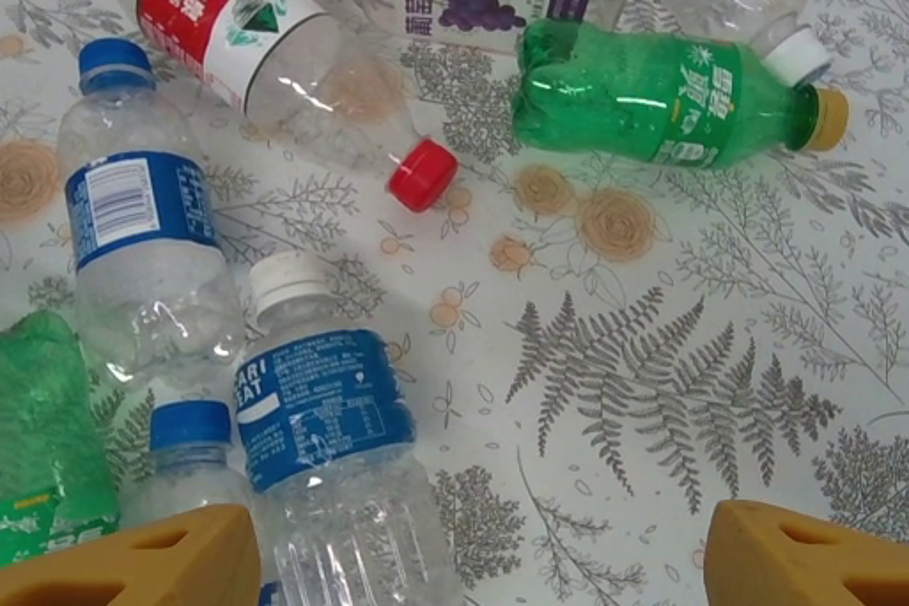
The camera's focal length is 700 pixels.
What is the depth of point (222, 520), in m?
0.085
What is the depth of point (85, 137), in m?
0.282
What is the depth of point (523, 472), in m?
0.307
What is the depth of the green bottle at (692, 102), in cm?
33.7
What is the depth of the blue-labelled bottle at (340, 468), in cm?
24.9
